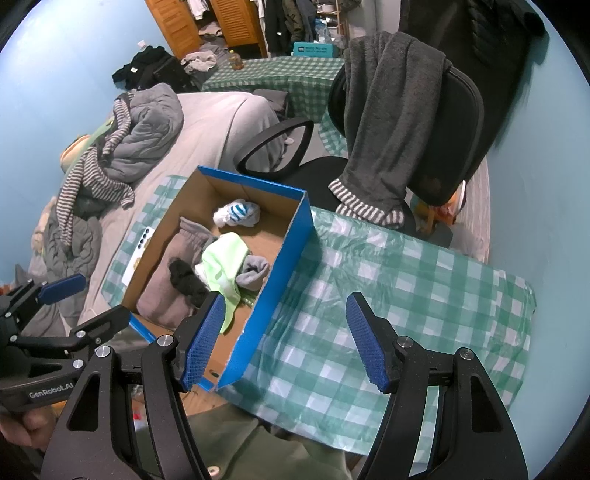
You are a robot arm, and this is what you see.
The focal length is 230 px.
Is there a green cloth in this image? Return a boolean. true
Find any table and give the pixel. <406, 295>
